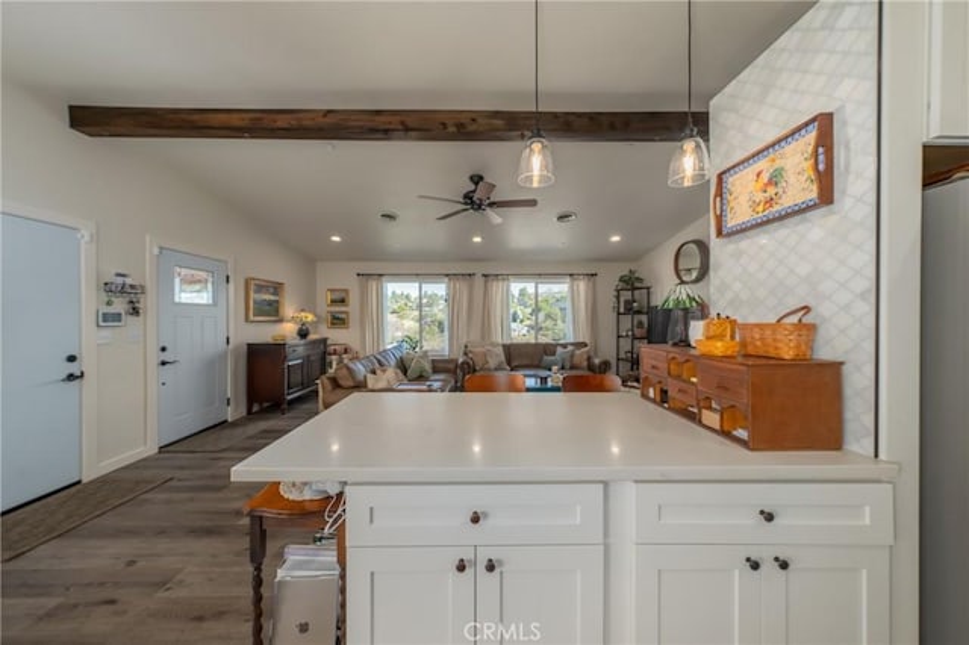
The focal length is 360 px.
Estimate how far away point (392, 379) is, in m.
4.000
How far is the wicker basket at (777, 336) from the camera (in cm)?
115.6
